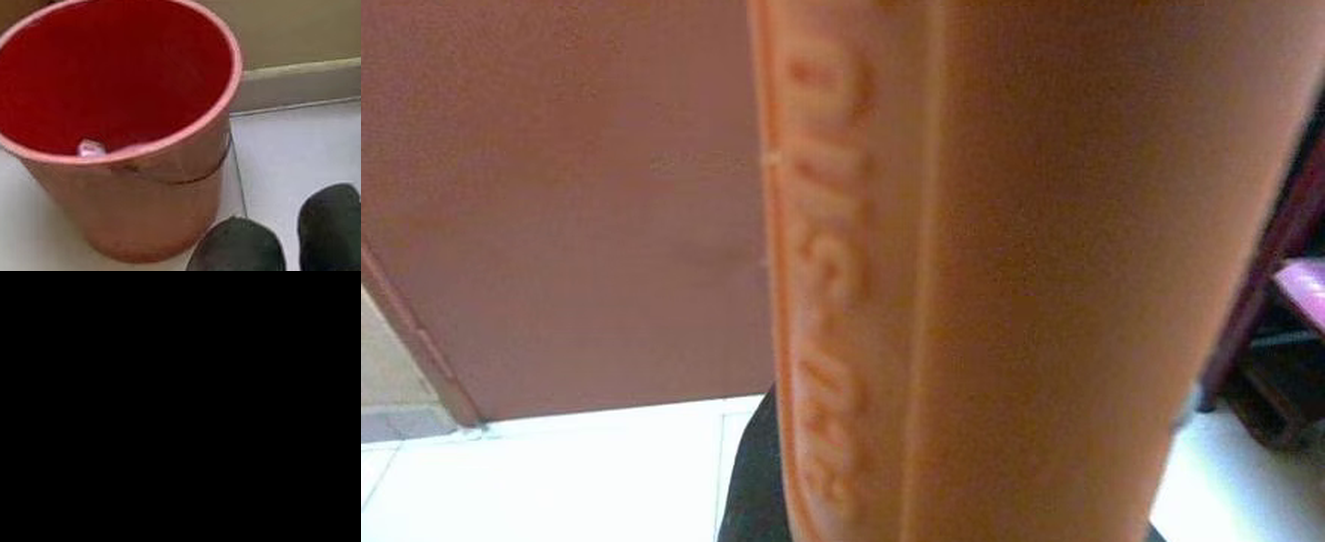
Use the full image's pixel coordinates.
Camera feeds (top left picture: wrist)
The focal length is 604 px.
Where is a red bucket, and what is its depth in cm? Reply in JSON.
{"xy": [110, 113], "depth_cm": 85.1}
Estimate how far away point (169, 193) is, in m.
0.703
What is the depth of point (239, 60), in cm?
67.2
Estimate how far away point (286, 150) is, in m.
0.925
